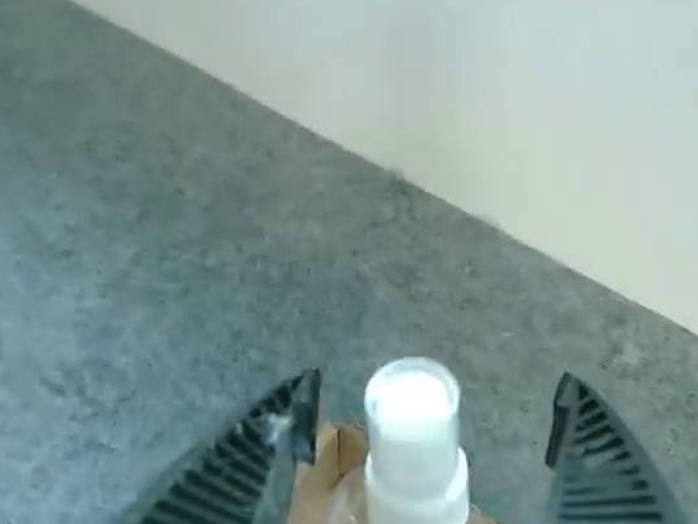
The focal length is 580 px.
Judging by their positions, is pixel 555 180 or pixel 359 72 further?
pixel 359 72

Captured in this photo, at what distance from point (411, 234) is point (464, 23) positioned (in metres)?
0.111

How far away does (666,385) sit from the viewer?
0.918ft

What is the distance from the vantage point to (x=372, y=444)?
115 mm

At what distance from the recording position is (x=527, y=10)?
255 millimetres

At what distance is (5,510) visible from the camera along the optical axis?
0.225 m

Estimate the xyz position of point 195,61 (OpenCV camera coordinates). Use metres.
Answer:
(-0.103, -0.134, 0.399)

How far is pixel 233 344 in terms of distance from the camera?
10.84 inches

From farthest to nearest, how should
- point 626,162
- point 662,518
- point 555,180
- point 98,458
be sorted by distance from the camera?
1. point 555,180
2. point 626,162
3. point 98,458
4. point 662,518

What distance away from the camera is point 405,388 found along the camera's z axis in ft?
0.365

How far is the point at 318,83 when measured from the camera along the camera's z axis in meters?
0.349

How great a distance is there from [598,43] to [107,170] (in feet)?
0.856

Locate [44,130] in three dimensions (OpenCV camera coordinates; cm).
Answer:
(-17.7, -7.6, 35.0)

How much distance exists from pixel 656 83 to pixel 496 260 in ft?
0.387

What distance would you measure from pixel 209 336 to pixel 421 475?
0.596 feet

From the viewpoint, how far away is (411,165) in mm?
345

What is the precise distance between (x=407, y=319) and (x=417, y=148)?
10.5cm

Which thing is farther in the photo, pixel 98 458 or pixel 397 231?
pixel 397 231

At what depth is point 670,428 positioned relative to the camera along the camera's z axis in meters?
0.266

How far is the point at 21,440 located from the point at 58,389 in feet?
0.080

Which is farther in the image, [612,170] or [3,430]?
[612,170]

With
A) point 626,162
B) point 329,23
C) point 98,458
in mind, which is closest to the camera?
point 98,458

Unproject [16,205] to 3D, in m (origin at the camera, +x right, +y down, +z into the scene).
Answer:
(-0.174, -0.030, 0.315)
